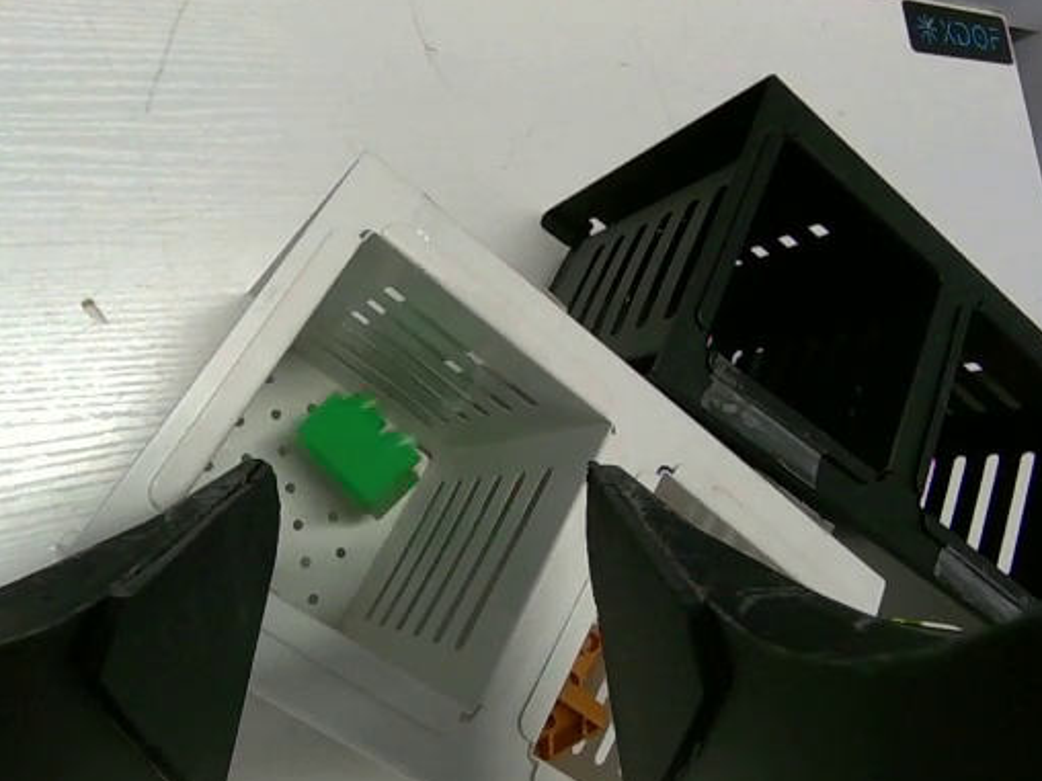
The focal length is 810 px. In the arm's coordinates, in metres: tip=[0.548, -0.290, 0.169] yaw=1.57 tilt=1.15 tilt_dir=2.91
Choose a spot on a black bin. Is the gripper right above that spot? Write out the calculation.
Black bin: at (981, 398)
Going straight down, the gripper lands at: (248, 518)
Gap right in the picture ≈ 0.251 m
Gap up in the picture ≈ 0.047 m
Picture right, in the arm's axes = (cos(yaw), sin(yaw)) = (cos(1.57), sin(1.57)) = (0.001, 1.000)
Picture up, in the arm's axes = (-sin(yaw), cos(yaw)) = (-1.000, 0.001)
Move = gap right × picture right + gap up × picture up = 0.251 × (0.001, 1.000) + 0.047 × (-1.000, 0.001) = (-0.047, 0.251) m
New position = tip + move = (0.548, -0.290) + (-0.047, 0.251) = (0.501, -0.039) m
Length of the move = √((-0.047)² + 0.251²) = 0.255 m
Lined up (within 0.02 m)? 0.255 ≥ 0.02, so no
